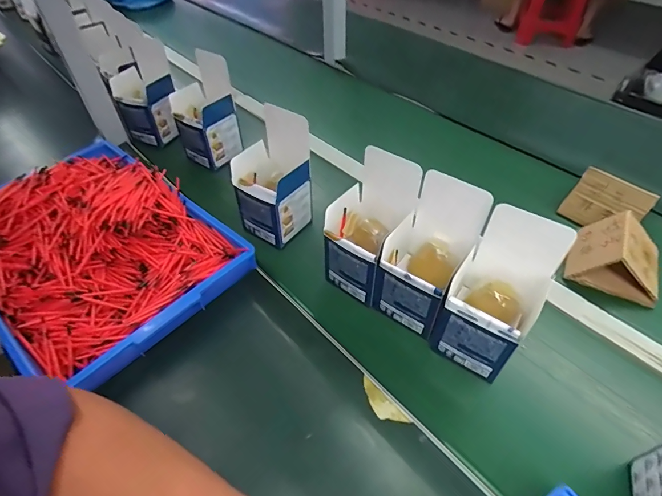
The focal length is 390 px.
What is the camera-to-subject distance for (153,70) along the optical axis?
0.77 m

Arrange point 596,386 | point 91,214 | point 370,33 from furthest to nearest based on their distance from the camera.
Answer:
point 370,33 > point 91,214 > point 596,386

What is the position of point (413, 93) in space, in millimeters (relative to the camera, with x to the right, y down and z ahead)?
(242, -455, 1147)

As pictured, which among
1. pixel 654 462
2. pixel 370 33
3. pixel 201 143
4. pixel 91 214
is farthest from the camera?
pixel 370 33

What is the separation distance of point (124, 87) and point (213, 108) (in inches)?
9.44

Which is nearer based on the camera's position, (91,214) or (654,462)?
(654,462)

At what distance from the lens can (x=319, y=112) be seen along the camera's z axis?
1.30 meters

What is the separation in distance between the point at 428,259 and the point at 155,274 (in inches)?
14.05

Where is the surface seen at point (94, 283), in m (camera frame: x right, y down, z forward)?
(-0.304, 0.046, 0.503)

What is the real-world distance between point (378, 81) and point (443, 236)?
0.76 meters

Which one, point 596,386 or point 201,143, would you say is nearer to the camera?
point 596,386

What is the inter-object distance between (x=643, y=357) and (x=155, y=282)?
62.6cm

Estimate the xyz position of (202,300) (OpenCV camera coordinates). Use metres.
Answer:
(-0.163, 0.066, 0.494)

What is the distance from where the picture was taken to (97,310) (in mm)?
488

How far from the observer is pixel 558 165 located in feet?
3.01

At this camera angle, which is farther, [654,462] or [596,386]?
[596,386]

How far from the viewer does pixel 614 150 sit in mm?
787

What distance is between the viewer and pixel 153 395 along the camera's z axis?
18.17 inches

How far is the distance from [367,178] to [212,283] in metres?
0.24

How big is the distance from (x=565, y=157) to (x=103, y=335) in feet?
3.09

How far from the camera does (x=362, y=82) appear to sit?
1113mm

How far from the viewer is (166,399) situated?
46.2cm

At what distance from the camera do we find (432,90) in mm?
1121
